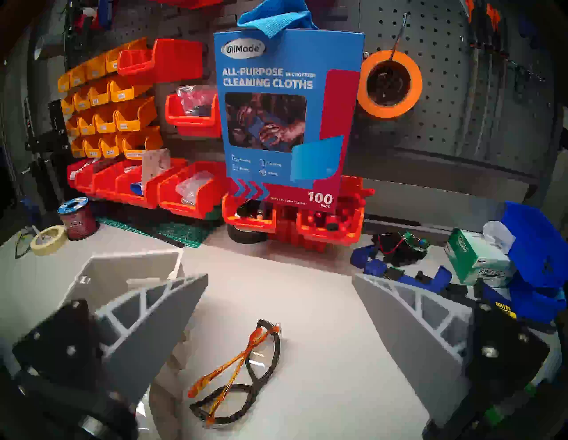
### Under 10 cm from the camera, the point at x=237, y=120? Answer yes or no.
no

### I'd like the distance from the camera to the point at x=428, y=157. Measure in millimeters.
411 mm

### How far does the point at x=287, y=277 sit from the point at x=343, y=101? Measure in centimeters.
31.5 cm

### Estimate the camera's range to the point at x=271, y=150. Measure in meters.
0.301 m

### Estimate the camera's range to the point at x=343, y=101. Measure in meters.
0.244 m

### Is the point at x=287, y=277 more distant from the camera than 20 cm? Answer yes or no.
yes

